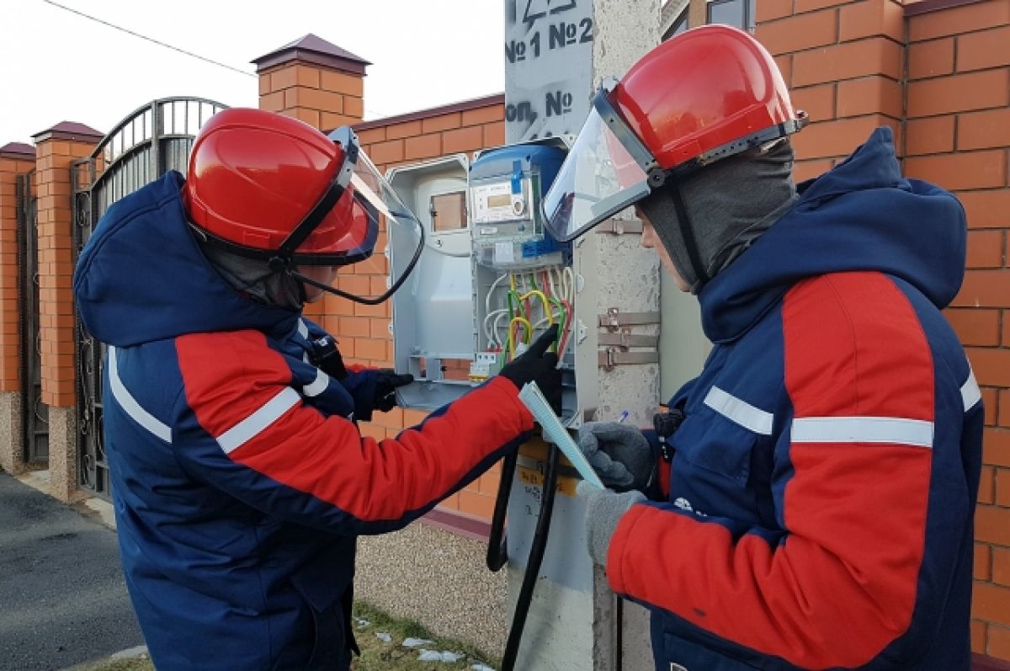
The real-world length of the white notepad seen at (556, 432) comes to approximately 0.19 m.
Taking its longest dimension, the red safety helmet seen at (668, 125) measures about 0.37 m.
